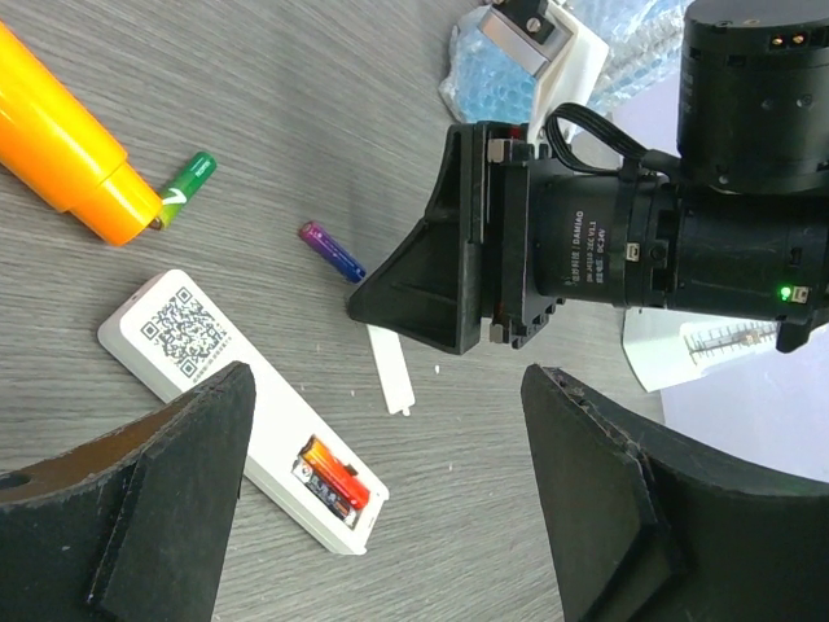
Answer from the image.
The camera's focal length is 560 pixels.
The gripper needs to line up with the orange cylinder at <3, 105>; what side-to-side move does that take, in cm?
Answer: left: 12.0 centimetres
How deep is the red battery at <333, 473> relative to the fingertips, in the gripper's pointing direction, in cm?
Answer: 2.5 centimetres
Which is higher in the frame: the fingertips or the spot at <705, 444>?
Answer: the fingertips
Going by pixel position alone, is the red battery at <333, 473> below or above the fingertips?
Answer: below
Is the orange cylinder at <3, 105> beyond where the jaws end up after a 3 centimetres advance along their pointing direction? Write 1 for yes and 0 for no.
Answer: 1
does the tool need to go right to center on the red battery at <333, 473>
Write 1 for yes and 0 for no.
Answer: 0
